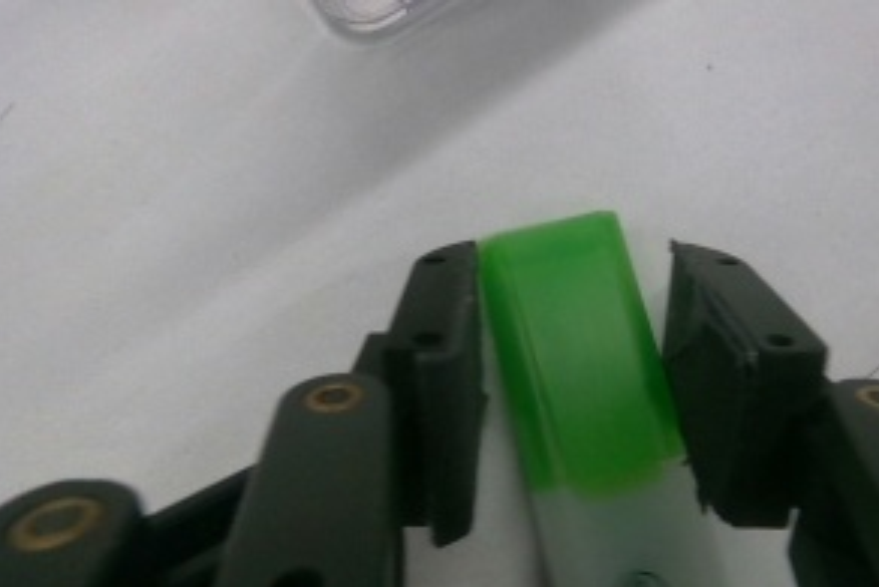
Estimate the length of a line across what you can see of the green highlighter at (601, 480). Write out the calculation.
Physical size ≈ 2.3 cm
Edges: (532, 497), (682, 462)
Size in pixels = √((682 − 532)² + (497 − 462)²) = 154 px
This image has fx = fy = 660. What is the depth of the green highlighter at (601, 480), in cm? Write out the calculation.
Depth = focal length × physical size / size in pixels = 660 × 2.3 / 154 = 9.9 cm
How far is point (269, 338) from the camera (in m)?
0.109
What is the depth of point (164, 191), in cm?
11.3
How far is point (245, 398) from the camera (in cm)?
10.7
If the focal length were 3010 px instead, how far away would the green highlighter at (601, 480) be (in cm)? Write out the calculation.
Depth = focal length × physical size / size in pixels = 3010 × 2.3 / 154 = 45.0 cm
